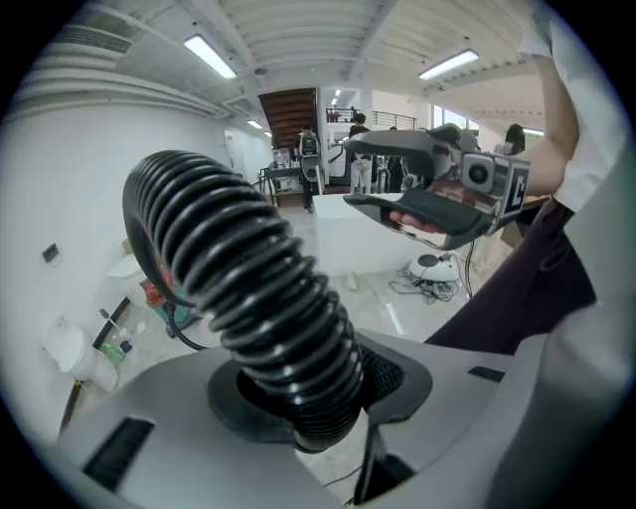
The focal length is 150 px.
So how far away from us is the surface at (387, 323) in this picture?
93.5 cm.
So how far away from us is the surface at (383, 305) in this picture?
106.1 cm.
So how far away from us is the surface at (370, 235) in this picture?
115.2 cm.
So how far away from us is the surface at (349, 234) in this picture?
114.0 cm.
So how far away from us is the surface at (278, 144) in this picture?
371.1 cm.
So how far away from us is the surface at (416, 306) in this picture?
102.0 cm.
